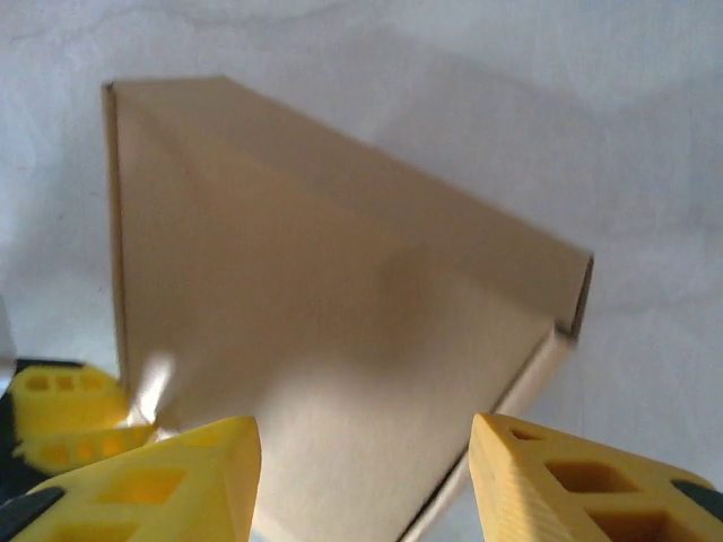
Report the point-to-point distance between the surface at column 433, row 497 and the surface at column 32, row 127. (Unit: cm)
34.4
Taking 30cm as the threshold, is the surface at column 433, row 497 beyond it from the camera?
no
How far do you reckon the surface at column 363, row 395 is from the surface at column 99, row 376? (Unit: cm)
15.9
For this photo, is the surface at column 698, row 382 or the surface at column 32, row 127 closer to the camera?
surface at column 698, row 382
